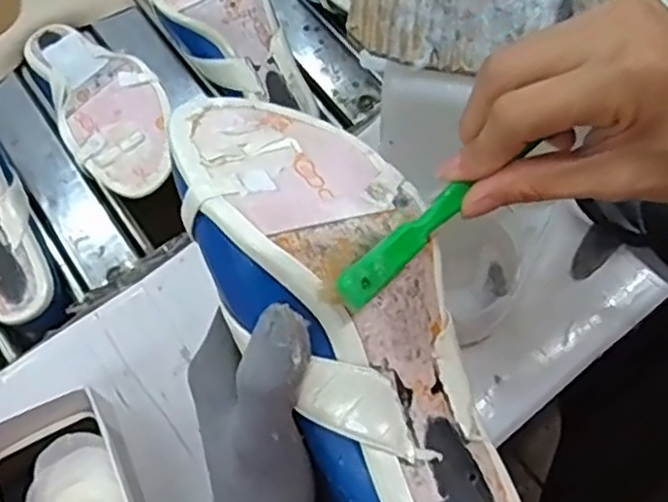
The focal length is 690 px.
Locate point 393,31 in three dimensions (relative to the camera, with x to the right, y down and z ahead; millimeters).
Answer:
(35, -129, 400)

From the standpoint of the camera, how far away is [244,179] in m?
0.28

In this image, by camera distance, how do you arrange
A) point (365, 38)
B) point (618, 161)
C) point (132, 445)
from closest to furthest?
point (618, 161)
point (365, 38)
point (132, 445)

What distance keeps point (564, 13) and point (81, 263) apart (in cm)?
41.6

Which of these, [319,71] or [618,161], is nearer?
[618,161]

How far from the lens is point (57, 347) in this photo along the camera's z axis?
1.675 ft

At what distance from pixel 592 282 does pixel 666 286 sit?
0.06 metres

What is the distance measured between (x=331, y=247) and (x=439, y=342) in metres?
0.06

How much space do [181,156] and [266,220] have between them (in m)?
0.05

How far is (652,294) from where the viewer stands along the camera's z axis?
51.9 cm

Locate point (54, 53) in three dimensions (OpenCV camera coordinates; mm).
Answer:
(-254, -180, 622)

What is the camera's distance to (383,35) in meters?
0.40

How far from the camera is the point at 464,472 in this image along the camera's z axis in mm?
268

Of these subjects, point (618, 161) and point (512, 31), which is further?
point (512, 31)

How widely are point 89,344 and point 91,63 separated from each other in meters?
0.25

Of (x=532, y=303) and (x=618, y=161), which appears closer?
(x=618, y=161)

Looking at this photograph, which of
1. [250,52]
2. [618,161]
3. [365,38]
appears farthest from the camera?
[250,52]

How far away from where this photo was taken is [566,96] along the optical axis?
0.751ft

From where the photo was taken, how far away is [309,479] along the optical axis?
28.6 cm

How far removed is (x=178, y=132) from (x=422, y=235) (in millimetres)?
111

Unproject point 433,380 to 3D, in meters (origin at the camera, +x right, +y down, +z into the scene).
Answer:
(0.039, 0.051, 0.277)

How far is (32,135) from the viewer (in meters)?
0.62

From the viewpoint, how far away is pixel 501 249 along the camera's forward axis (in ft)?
1.62
